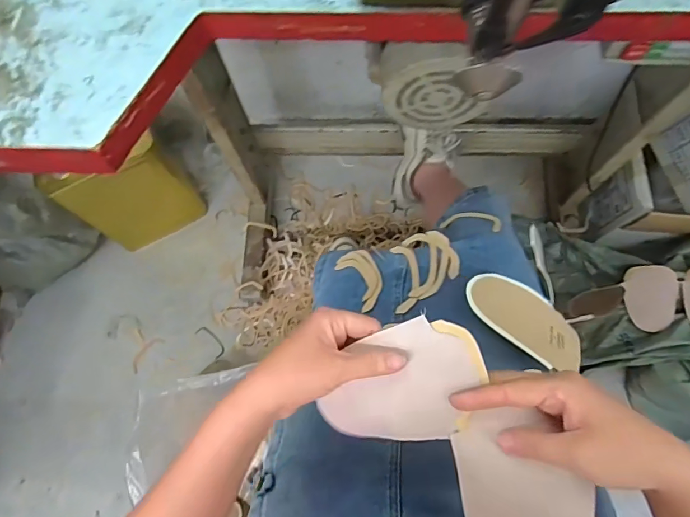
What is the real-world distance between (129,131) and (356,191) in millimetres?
806

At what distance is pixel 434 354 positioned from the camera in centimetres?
32.3

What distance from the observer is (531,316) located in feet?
1.497

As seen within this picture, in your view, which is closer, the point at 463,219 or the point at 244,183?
the point at 463,219

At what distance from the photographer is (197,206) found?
1.162 meters

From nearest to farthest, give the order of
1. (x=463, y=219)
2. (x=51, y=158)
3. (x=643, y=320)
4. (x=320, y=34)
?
(x=51, y=158), (x=320, y=34), (x=463, y=219), (x=643, y=320)

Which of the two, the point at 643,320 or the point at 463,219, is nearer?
the point at 463,219

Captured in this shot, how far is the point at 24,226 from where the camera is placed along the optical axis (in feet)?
2.911

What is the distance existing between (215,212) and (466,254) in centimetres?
83.0

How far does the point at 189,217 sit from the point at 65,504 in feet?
2.349

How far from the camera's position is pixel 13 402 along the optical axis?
103.2cm

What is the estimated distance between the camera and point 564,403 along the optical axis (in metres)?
0.280

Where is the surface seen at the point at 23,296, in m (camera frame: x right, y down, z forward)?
(-0.816, 0.096, 1.105)

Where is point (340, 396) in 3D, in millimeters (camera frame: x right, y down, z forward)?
(-3, 109, 341)

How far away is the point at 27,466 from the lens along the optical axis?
39.14 inches

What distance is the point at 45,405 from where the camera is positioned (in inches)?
40.38

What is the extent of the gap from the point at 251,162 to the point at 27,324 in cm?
68.4

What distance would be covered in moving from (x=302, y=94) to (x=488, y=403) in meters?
0.922

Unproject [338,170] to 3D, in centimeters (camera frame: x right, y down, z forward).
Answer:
(-1.8, -24.0, 118.8)

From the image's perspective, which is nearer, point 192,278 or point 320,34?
point 320,34

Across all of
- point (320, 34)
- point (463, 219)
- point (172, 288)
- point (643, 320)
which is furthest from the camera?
point (172, 288)

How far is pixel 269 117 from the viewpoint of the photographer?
3.685ft

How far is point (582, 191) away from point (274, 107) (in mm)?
751
